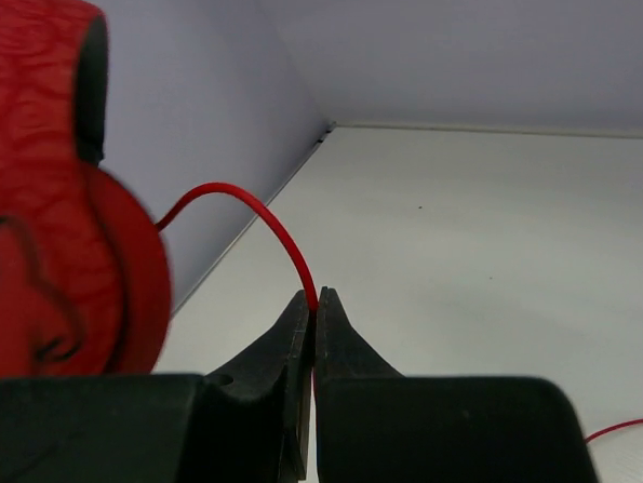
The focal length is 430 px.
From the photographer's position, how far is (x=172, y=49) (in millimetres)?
675

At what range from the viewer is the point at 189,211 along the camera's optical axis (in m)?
0.76

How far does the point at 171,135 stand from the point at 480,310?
547 millimetres

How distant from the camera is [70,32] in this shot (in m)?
0.11

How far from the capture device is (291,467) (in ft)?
0.21

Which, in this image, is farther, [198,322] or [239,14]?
[239,14]

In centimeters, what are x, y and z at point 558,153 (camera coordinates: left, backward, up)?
(-30.6, -54.2, 11.3)

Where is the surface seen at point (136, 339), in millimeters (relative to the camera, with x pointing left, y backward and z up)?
(49, -113, -26)

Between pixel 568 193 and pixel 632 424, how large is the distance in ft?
0.87

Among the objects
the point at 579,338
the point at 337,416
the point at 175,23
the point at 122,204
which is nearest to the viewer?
the point at 337,416

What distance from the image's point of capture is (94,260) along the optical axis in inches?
3.91

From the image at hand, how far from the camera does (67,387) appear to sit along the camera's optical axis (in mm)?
34

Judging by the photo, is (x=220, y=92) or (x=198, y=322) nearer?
(x=198, y=322)

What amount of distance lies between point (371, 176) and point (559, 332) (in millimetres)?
390

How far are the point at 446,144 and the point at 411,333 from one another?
332mm

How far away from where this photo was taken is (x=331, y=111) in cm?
88.9

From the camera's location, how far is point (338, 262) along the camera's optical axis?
607 millimetres

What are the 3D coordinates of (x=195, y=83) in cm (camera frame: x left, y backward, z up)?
(20.9, -71.0, 26.1)

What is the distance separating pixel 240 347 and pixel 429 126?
1.545ft

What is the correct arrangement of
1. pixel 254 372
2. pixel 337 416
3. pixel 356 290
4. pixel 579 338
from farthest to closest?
1. pixel 356 290
2. pixel 579 338
3. pixel 254 372
4. pixel 337 416

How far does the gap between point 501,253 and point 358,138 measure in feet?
1.32

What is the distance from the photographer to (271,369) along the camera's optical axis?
0.264 feet
